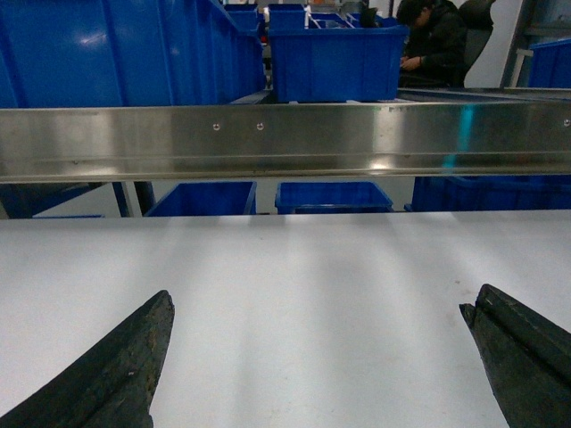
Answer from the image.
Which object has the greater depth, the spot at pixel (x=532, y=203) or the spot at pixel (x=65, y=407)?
the spot at pixel (x=532, y=203)
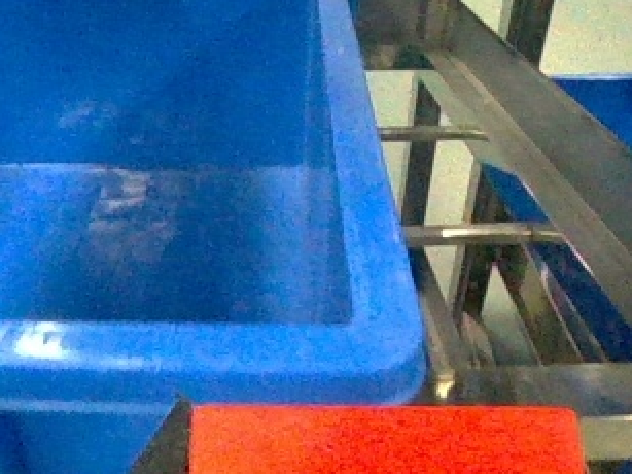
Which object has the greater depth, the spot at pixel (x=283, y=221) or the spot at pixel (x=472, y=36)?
the spot at pixel (x=472, y=36)
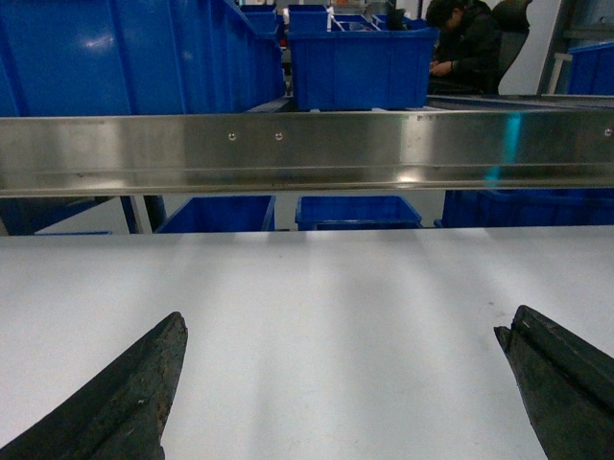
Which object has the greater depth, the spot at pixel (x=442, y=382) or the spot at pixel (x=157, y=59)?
the spot at pixel (x=157, y=59)
